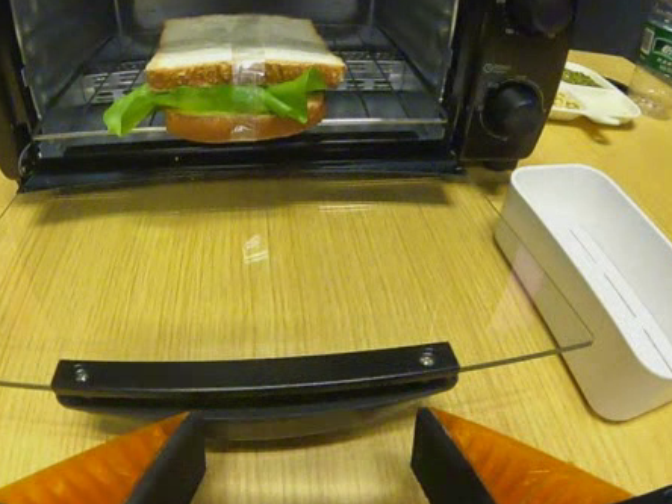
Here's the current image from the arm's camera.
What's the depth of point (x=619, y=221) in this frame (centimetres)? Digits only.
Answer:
22.7
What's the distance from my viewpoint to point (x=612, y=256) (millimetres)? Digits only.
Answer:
237
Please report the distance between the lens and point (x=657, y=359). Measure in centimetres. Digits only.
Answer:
19.2
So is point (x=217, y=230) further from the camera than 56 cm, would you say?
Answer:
no
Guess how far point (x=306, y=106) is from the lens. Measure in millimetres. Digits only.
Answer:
223
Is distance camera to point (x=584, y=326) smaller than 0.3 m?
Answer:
yes
